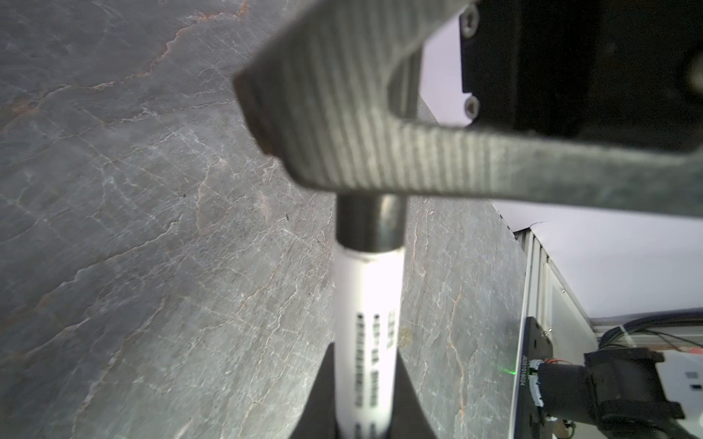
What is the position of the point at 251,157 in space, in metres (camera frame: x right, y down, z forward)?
(-0.094, -0.049, 0.222)

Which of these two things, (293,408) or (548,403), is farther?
(548,403)

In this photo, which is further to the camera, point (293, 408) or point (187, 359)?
point (293, 408)

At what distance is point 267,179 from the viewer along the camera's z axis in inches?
8.79

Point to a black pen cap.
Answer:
(369, 224)

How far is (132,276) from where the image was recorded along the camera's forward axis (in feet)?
0.493

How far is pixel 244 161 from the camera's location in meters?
0.216

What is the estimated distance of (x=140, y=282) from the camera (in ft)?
0.496

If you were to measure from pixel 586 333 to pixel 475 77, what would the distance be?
0.747 meters

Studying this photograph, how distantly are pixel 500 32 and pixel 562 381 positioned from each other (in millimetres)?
429

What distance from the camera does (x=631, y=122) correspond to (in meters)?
0.043

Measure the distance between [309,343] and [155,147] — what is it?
7.07 inches

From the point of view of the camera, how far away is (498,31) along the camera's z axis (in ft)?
0.199

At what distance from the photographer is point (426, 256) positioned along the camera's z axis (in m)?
0.317

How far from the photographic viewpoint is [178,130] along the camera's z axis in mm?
193

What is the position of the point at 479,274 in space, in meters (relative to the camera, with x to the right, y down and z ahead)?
(0.187, 0.084, 0.378)

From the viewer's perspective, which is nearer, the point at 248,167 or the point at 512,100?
the point at 512,100

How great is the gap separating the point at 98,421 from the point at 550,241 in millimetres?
731
